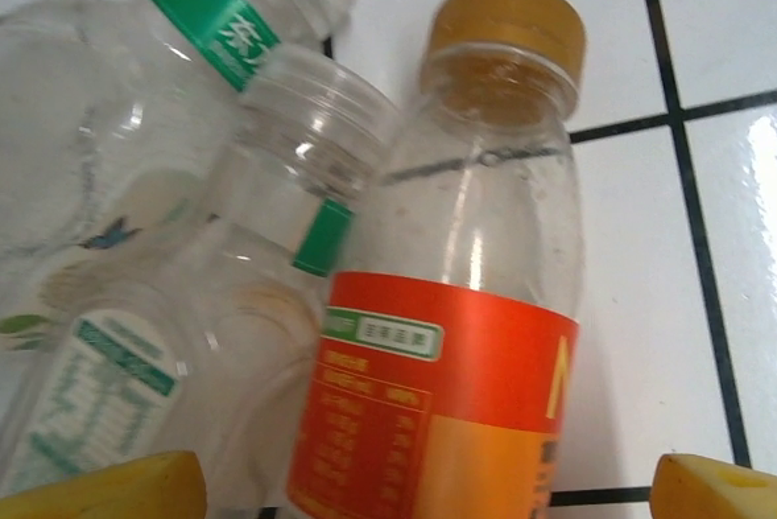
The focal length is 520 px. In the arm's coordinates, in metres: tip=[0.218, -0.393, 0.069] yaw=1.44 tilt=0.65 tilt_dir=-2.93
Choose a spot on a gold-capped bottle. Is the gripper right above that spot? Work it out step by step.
Gold-capped bottle: at (450, 406)
Spot straight below the gripper: (427, 479)
Gap right in the image ≈ 0.004 m
Gap up in the image ≈ 0.013 m
Image right, in the arm's axes = (cos(yaw), sin(yaw)) = (cos(1.44), sin(1.44)) = (0.130, 0.991)
Image up, in the arm's axes = (-sin(yaw), cos(yaw)) = (-0.991, 0.130)
Move = gap right × image right + gap up × image up = 0.004 × (0.130, 0.991) + 0.013 × (-0.991, 0.130) = (-0.012, 0.006) m
Goal = tip + move = (0.218, -0.393) + (-0.012, 0.006) = (0.206, -0.387) m
Distance to move = √((-0.012)² + 0.006²) = 0.013 m
Lined up (within 0.02 m)? 0.013 < 0.02, so yes
